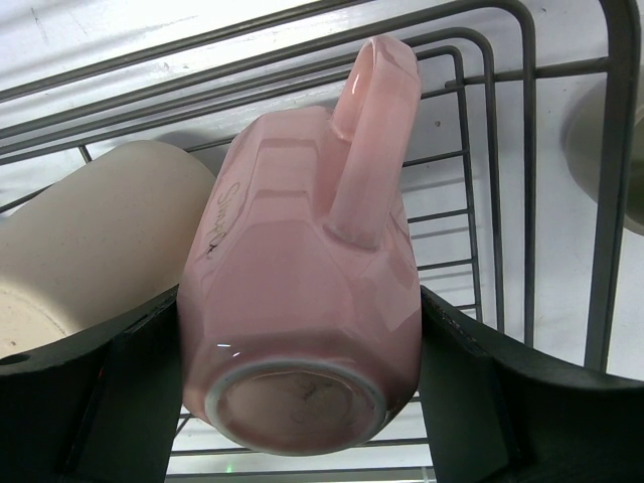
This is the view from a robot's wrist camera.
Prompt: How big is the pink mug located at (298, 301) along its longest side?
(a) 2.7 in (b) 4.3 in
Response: b

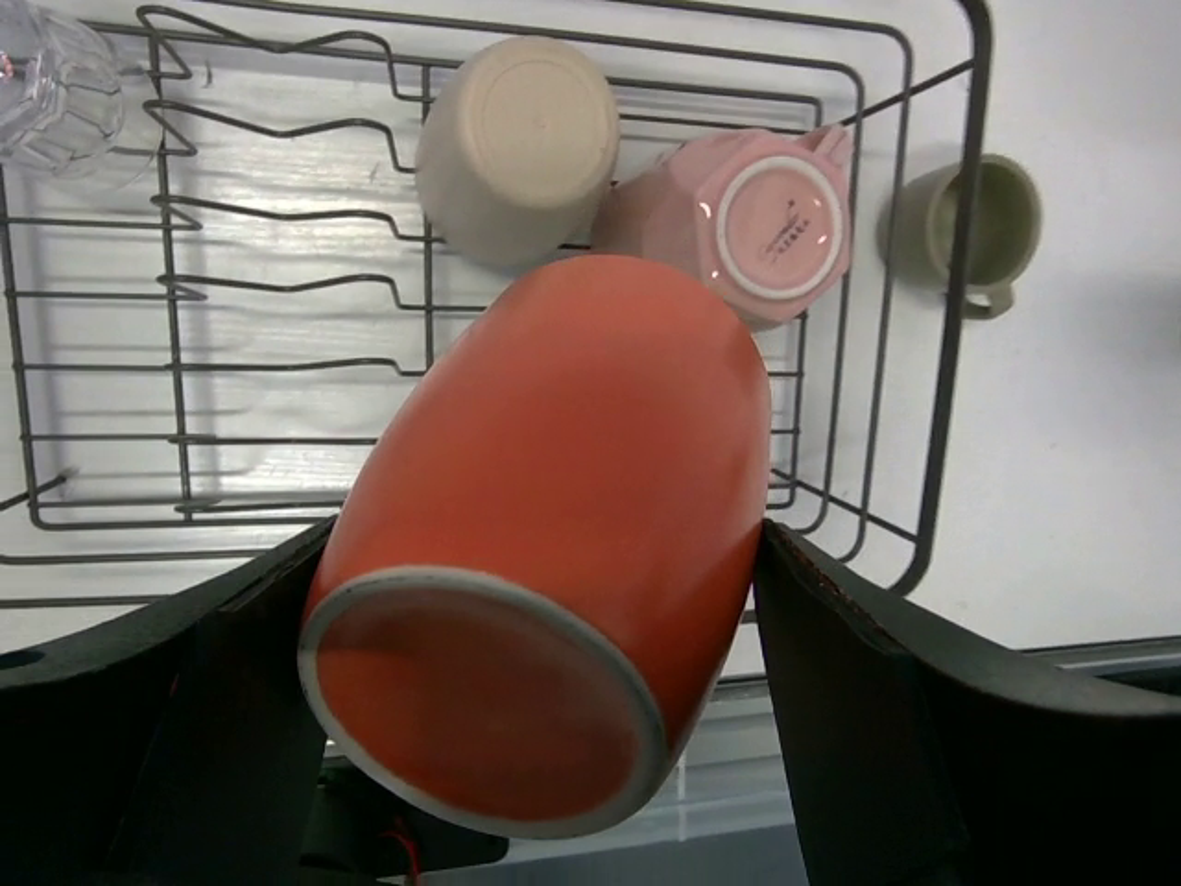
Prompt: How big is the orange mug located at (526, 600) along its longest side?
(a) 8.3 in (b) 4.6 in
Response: b

